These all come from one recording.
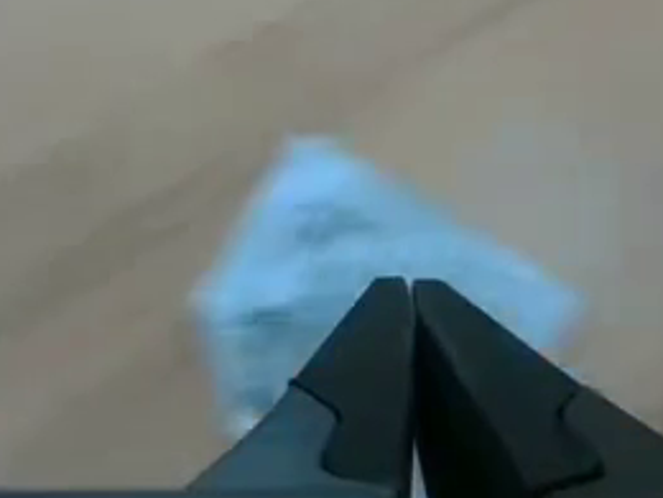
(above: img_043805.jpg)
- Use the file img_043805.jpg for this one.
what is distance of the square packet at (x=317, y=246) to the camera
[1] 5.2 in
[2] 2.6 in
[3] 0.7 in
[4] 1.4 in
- 1
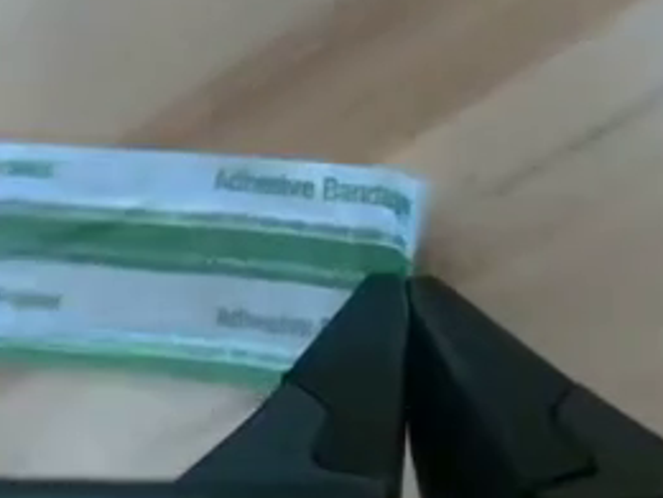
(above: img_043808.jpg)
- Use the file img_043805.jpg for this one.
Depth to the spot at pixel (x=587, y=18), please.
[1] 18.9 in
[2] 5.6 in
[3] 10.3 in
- 2
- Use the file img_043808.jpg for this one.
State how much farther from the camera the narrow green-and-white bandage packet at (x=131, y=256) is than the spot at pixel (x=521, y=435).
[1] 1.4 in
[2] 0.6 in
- 1
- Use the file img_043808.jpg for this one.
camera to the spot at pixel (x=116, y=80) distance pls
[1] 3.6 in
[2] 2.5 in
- 1
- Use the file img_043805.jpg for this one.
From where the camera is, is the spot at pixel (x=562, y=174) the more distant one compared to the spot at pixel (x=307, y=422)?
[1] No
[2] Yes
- 2
